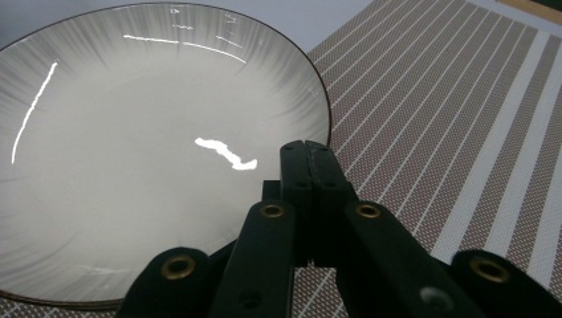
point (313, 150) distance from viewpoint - 10 cm
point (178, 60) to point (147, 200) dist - 10 cm
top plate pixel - (145, 159)
